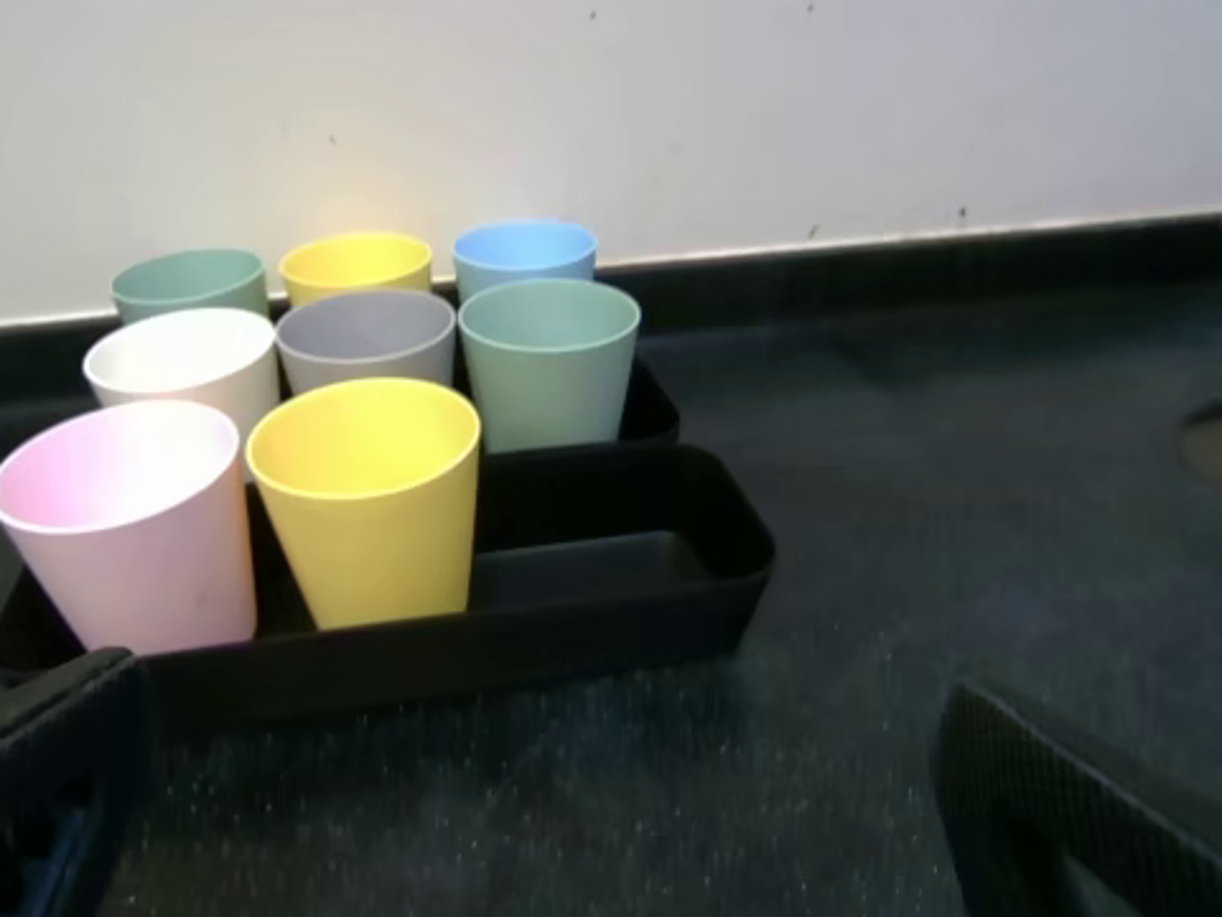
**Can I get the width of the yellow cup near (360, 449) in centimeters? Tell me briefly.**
Approximately 6.4 centimeters.

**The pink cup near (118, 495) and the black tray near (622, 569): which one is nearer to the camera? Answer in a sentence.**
The pink cup is nearer.

